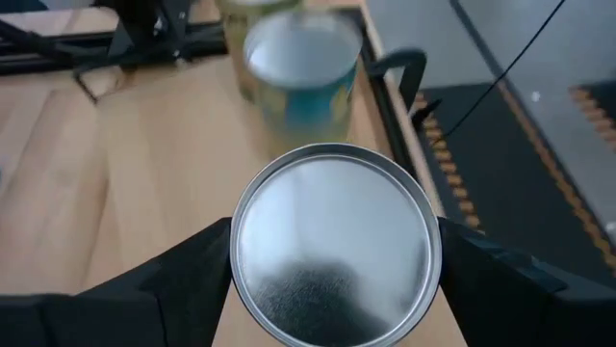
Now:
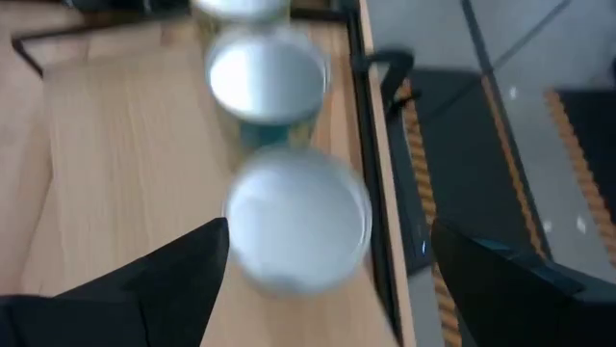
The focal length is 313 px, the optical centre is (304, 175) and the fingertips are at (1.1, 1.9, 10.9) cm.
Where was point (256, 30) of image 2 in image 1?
[290, 15]
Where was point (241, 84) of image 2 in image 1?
[280, 59]
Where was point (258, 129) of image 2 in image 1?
[303, 94]
